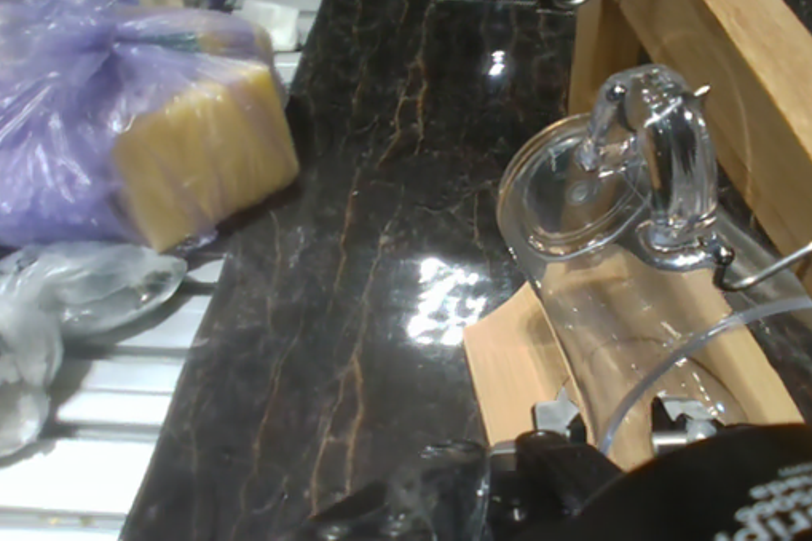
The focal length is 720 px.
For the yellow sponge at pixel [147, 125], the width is 7.5 centimetres.
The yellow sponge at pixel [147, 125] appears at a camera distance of 36.4 centimetres.
